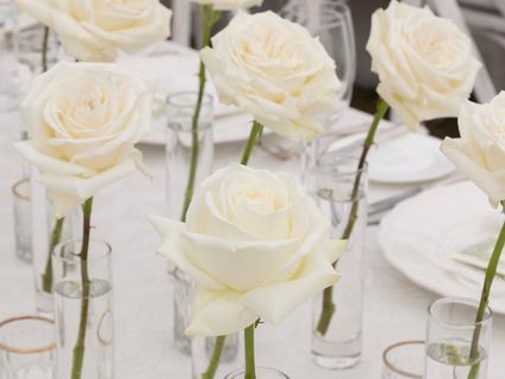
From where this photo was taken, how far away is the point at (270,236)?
approx. 105 centimetres

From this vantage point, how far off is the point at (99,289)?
approx. 124 centimetres

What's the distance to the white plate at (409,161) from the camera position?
approx. 175 centimetres

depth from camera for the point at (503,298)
approx. 147 centimetres

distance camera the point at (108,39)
approx. 138 centimetres

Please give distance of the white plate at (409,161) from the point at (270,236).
approx. 72 centimetres

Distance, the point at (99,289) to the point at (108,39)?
approx. 21 centimetres

